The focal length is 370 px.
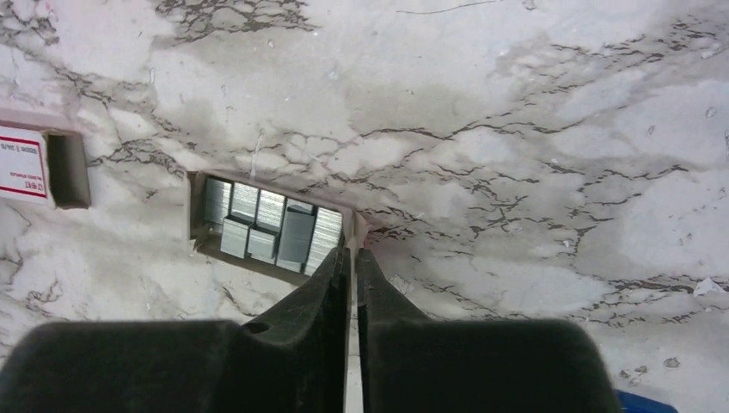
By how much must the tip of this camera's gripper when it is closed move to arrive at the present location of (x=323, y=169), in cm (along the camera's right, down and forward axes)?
(-1.4, -3.6, 1.5)

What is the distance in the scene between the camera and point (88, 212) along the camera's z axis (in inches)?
7.70

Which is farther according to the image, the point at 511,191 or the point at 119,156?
the point at 119,156

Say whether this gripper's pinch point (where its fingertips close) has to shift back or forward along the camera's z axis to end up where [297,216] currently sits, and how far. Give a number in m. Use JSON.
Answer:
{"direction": "forward", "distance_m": 0.021}

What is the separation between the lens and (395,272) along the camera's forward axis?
17.2 cm

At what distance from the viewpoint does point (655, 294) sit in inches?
6.02

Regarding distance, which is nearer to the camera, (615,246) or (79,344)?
(79,344)

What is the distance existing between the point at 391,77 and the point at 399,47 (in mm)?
11

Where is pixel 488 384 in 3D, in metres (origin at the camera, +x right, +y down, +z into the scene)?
(0.010, 0.014, 0.031)

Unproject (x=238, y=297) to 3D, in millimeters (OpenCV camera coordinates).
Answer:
(-66, 46, 193)

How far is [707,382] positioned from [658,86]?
0.13 metres

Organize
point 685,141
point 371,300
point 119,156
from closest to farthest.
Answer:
1. point 371,300
2. point 685,141
3. point 119,156

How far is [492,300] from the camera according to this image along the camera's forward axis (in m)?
0.17

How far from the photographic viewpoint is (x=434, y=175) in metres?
0.16

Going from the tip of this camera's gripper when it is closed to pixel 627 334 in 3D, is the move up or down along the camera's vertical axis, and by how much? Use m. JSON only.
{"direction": "down", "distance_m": 0.036}

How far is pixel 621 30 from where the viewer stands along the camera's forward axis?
0.423 ft

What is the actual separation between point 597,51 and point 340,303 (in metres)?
0.12

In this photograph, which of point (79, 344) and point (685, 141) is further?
point (685, 141)

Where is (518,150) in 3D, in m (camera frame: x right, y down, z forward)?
(0.060, -0.023, 0.147)

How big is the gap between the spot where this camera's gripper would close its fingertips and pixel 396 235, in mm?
26

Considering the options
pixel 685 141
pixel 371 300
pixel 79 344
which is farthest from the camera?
pixel 685 141

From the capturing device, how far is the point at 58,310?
0.725 feet

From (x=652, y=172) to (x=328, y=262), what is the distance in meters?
0.13

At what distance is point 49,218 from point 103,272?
40 millimetres

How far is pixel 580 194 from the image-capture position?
0.15 metres

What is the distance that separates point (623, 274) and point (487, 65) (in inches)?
4.01

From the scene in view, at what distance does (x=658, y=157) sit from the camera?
0.14 m
